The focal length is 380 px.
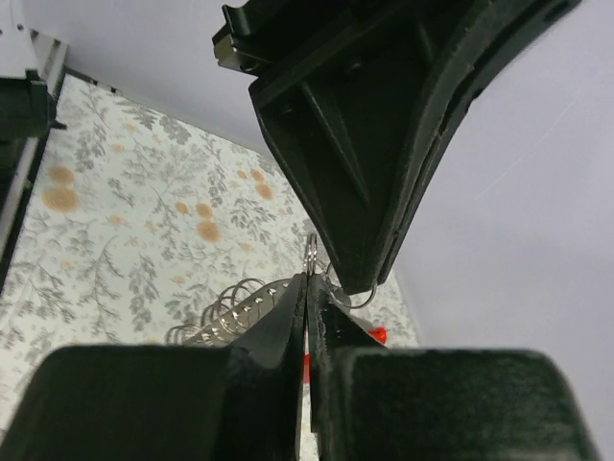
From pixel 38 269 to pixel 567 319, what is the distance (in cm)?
75.9

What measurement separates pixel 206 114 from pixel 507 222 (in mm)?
645

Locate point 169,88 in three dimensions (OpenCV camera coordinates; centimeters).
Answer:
(-27.3, -28.2, 72.1)

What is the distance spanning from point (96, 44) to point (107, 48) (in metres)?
0.02

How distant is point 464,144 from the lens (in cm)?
83.9

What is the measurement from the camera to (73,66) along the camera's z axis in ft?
2.12

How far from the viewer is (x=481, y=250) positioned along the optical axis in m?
0.76

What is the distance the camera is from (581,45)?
69.4 cm

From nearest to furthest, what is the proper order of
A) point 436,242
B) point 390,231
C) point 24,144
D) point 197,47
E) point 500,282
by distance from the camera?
1. point 390,231
2. point 24,144
3. point 197,47
4. point 500,282
5. point 436,242

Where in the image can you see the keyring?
(312, 251)

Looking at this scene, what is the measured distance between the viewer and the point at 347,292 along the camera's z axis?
147mm

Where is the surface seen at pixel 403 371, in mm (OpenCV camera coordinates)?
(8, 12, 33)

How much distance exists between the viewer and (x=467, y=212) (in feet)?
2.62

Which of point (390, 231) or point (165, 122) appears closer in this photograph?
point (390, 231)

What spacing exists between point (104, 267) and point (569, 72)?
2.798ft

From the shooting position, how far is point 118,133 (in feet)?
1.93

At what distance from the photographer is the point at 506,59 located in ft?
0.41

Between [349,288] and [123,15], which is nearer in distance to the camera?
[349,288]
